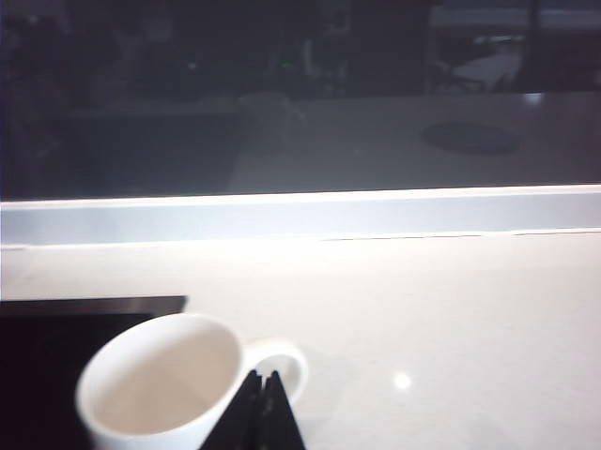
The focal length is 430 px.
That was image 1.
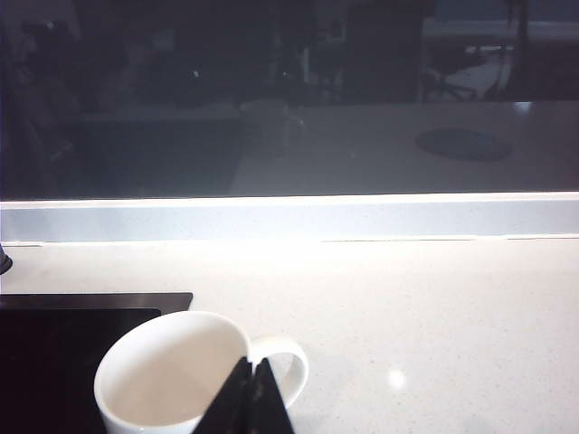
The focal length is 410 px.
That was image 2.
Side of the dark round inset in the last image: right.
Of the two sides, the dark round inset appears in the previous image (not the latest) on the right.
